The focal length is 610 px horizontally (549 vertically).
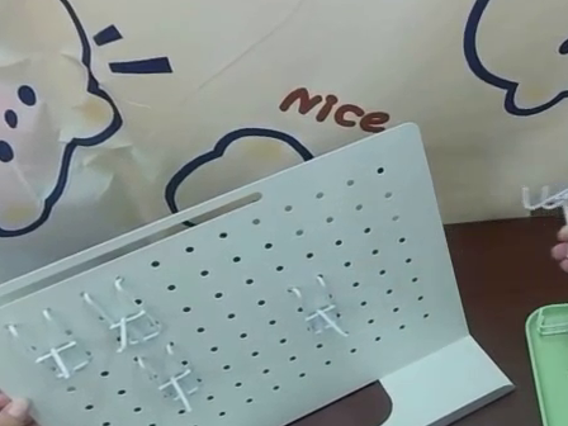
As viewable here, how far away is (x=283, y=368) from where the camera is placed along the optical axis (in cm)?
53.0

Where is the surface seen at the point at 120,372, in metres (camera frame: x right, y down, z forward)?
(-0.122, 0.135, 0.479)

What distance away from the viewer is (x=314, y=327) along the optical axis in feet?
1.69

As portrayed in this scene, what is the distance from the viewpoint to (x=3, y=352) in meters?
0.43

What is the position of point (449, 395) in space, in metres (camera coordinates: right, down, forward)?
(0.151, 0.186, 0.532)

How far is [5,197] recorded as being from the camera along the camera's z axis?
0.59 meters

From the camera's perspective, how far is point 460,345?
574 mm

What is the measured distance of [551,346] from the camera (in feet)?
1.77

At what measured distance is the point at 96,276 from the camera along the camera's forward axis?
433mm

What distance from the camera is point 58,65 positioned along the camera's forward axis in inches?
24.74

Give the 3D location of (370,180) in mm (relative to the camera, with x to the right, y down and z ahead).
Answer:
(67, -28, 465)

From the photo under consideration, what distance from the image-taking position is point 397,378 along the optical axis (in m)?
0.56

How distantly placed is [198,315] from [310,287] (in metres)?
0.09
